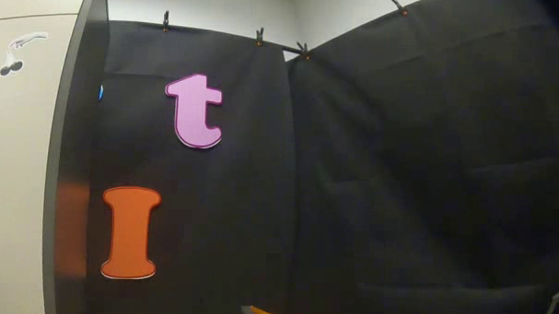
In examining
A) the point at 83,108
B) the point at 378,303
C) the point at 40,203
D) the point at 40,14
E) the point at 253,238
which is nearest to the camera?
the point at 40,203

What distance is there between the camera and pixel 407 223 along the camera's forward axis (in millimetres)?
763

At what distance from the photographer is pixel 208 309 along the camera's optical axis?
83.5 centimetres

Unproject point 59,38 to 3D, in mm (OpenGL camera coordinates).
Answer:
(-312, 232, -330)

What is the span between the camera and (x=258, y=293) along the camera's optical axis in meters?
0.921

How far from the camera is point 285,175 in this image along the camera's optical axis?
107.0cm

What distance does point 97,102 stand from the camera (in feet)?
1.981

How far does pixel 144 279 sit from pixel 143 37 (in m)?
0.991

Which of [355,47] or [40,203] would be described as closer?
[40,203]

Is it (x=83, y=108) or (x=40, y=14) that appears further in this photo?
(x=83, y=108)

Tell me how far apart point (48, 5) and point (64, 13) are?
0.045 metres

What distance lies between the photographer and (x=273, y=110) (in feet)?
3.645

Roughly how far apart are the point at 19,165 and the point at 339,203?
0.865 metres

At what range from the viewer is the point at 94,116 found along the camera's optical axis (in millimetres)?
593

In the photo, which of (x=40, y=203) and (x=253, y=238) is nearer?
(x=40, y=203)

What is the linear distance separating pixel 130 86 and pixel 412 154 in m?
0.908

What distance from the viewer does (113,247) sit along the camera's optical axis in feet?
2.397

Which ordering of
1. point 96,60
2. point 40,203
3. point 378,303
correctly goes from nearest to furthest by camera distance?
point 40,203 → point 96,60 → point 378,303

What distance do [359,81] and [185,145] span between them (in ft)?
2.105

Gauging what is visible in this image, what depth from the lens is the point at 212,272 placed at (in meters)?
0.865

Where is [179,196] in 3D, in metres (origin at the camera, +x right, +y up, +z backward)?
(-0.310, -0.139, -0.864)

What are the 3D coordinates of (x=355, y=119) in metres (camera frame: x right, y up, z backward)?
(0.262, 0.142, -0.953)

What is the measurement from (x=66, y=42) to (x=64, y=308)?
0.489 metres
